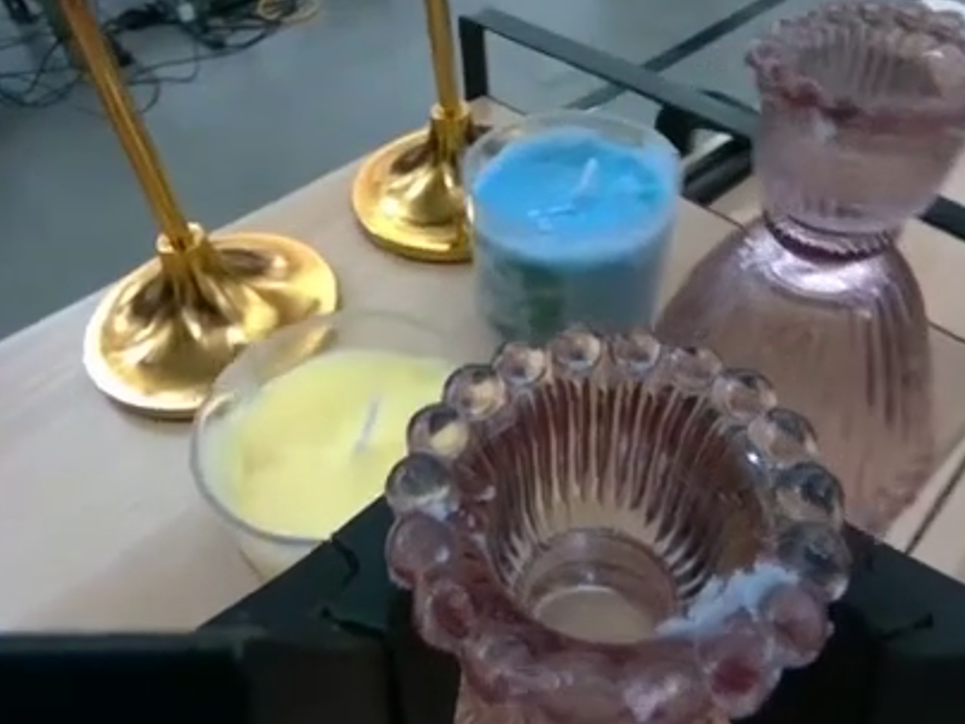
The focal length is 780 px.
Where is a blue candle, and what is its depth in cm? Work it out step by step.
Location: (574, 175)
Edge pixels: (475, 234), (672, 216)
Size in pixels = sqrt((672 - 475)**2 + (234 - 216)**2) = 198 px
True size ~ 4.7 cm
Distance = focal length * true size / size in pixels = 780 * 4.7 / 198 = 18.5 cm
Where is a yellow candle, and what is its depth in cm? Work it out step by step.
Location: (314, 445)
Edge pixels: (260, 527), (369, 350)
Size in pixels = sqrt((369 - 260)**2 + (527 - 350)**2) = 208 px
True size ~ 4.6 cm
Distance = focal length * true size / size in pixels = 780 * 4.6 / 208 = 17.2 cm
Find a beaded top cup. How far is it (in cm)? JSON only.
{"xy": [615, 548], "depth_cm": 9.2}
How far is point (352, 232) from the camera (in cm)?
24.1
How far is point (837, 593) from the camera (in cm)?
6.6
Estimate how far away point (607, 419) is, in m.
0.082
